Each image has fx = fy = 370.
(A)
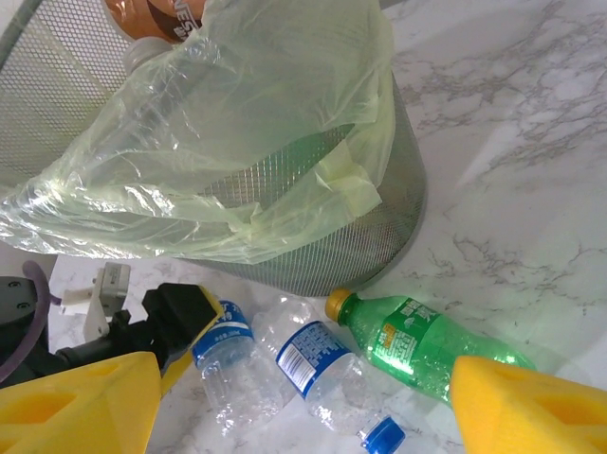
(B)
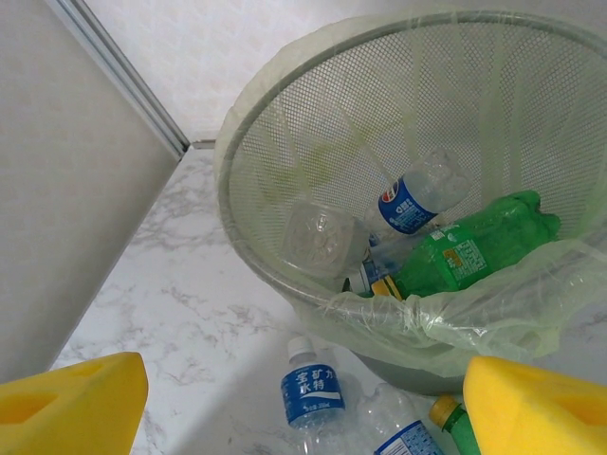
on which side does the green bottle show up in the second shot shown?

Right.

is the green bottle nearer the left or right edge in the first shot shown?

Right.

